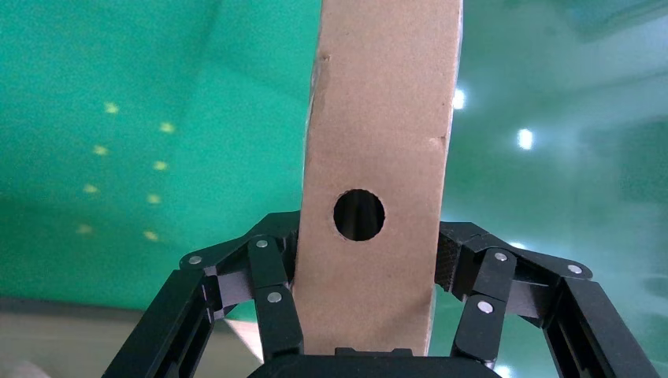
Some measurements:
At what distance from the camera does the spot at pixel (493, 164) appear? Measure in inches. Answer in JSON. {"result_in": 31.0}
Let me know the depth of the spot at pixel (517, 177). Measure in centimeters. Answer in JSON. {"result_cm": 82.1}
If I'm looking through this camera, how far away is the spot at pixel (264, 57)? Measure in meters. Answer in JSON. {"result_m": 0.561}
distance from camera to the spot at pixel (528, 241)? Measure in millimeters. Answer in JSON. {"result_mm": 826}
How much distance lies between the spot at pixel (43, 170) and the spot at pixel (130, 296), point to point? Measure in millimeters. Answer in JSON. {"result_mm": 193}
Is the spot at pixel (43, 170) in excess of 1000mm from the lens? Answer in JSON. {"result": false}
